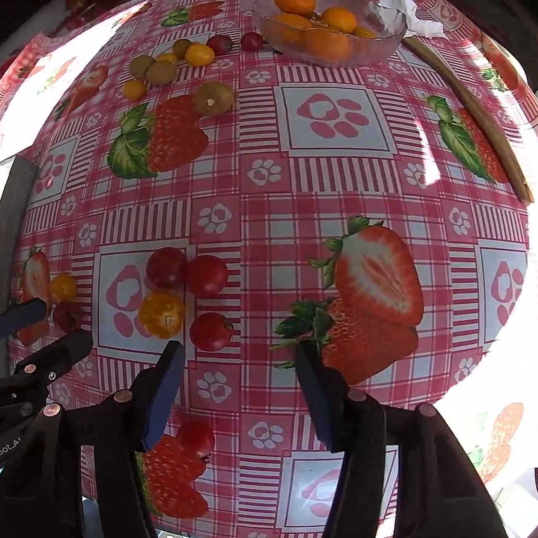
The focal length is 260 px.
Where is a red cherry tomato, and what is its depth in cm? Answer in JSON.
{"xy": [207, 271], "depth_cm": 12.2}
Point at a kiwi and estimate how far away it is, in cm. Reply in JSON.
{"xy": [161, 73], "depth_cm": 15.0}
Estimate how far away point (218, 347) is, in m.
0.120
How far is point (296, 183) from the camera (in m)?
0.135
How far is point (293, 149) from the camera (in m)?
0.137
